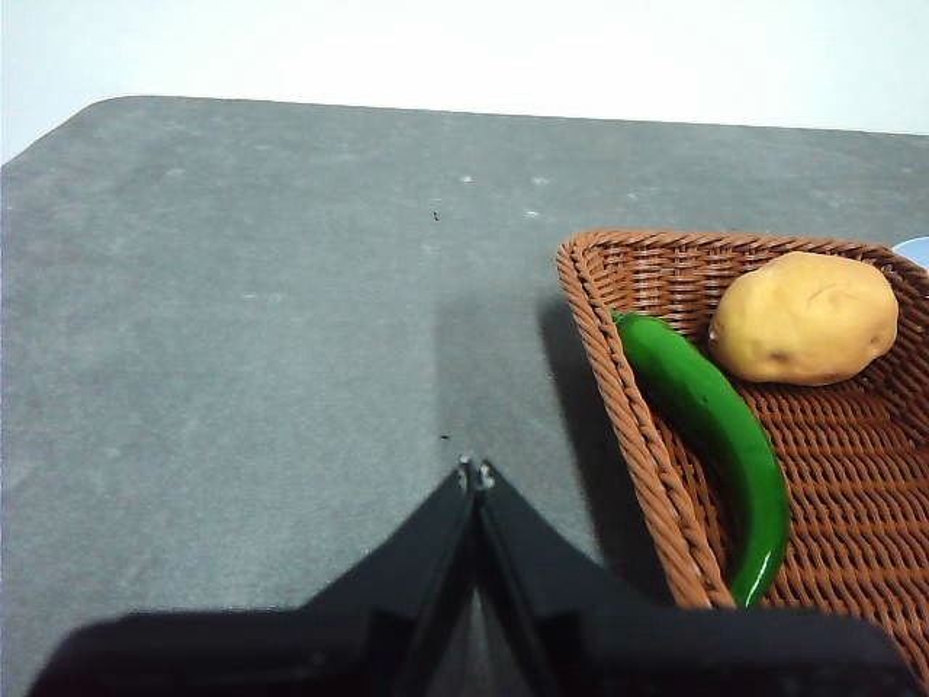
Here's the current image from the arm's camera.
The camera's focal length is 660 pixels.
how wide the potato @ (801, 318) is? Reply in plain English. Close to 8 centimeters.
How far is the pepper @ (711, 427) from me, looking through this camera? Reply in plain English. Looks like 28 centimeters.
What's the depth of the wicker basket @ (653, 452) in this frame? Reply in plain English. That's 21 centimeters.
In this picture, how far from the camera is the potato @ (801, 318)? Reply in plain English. 30 centimeters.
